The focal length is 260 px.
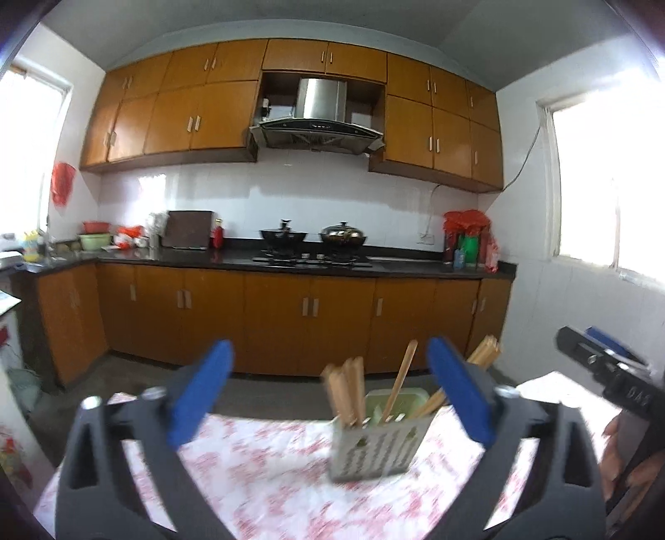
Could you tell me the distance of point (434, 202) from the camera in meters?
2.090

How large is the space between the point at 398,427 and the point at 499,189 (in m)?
2.230

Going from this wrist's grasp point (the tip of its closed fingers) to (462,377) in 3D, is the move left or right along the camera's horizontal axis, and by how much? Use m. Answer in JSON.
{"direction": "right", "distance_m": 0.054}

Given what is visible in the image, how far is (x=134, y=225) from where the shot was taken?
1759mm

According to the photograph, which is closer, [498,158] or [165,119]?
[165,119]

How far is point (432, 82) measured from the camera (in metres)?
1.531

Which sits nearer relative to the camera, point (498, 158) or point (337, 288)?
point (337, 288)

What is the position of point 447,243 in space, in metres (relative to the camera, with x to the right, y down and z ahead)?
(1.005, -0.239, 2.050)

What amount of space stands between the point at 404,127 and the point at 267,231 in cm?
121.1

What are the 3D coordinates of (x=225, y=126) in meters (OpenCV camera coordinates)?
(-0.707, -0.970, 1.409)

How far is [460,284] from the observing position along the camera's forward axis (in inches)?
62.99

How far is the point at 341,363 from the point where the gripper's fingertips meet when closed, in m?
1.550

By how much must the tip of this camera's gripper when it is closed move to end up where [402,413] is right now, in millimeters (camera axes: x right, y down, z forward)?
(107, 179, 200)

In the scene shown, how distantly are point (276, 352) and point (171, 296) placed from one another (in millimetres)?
744

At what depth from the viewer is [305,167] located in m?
1.903

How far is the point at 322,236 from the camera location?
1685 millimetres

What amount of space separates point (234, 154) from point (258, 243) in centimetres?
71.1

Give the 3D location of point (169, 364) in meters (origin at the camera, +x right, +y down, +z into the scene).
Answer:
(-1.135, 0.654, 1.453)

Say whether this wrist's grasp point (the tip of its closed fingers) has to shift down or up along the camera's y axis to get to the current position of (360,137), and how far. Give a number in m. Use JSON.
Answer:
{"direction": "up", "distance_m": 0.920}

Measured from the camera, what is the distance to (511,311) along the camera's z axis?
1674 millimetres

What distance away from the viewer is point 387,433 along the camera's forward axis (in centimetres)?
27.3

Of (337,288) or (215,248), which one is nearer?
(337,288)

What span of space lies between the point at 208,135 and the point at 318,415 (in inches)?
74.20

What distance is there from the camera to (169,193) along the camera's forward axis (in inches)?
69.98

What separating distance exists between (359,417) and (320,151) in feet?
6.523
